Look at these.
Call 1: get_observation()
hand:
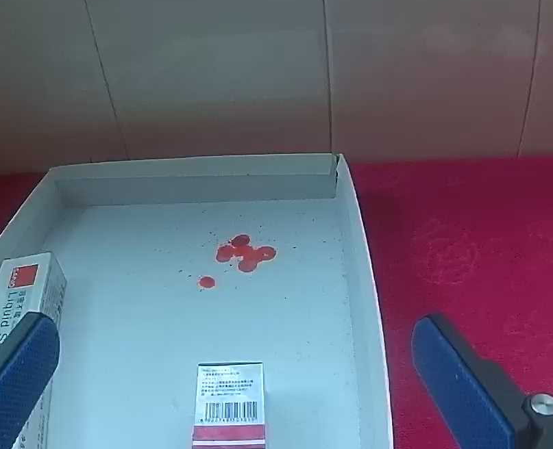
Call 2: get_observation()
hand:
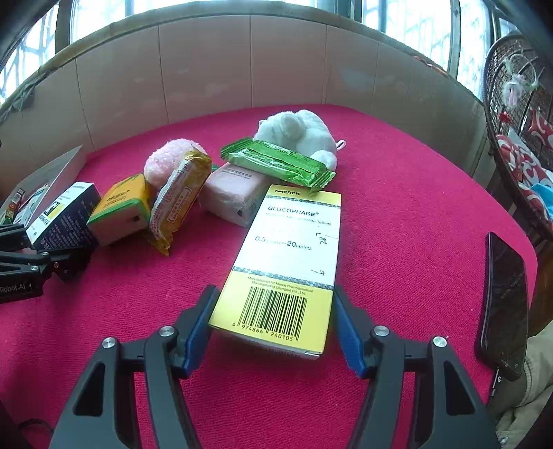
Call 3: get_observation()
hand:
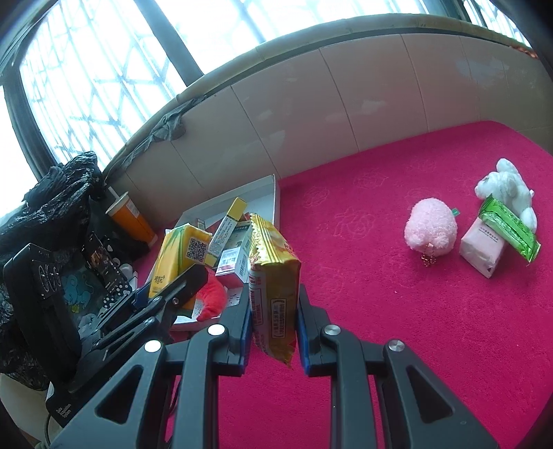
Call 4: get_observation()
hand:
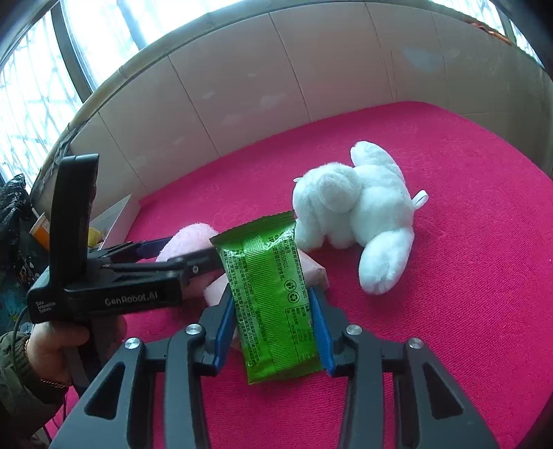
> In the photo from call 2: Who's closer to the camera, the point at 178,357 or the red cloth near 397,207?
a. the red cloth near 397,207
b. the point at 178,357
b. the point at 178,357
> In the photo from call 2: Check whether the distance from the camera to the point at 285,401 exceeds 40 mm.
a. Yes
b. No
a. Yes
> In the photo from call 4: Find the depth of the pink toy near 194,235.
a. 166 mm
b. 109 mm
a. 166 mm
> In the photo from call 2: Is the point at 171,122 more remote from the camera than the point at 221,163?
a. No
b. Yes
b. Yes
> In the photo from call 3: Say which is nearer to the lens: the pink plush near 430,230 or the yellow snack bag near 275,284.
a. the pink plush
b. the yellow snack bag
b. the yellow snack bag
